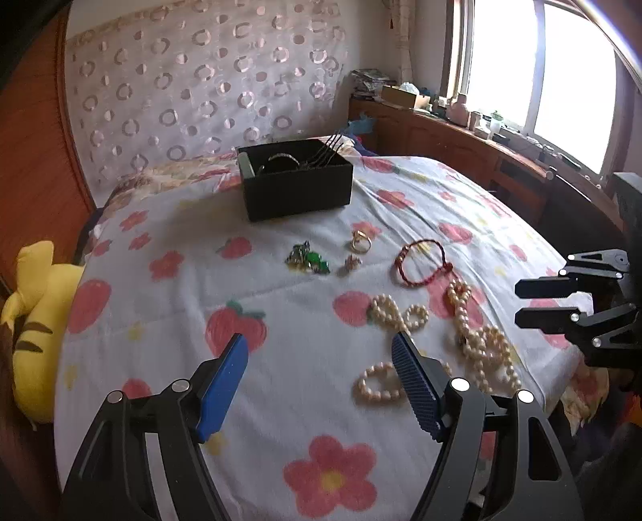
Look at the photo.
[request] the depth at the flowered bed @ (169, 361)? Give it in m. Format: JSON
[reply] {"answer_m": 0.151}
[request] How far does the spot at pixel (213, 159) lie from the point of view of this shot? Give it in m. Format: JSON
[reply] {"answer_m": 1.169}
[request] i need the depth for the black box @ (294, 185)
Give it in m. Format: JSON
[reply] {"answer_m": 0.259}
[request] If I'm looking through this camera, how far away is the spot at pixel (401, 93)? Give it in m. Format: JSON
[reply] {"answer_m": 1.416}
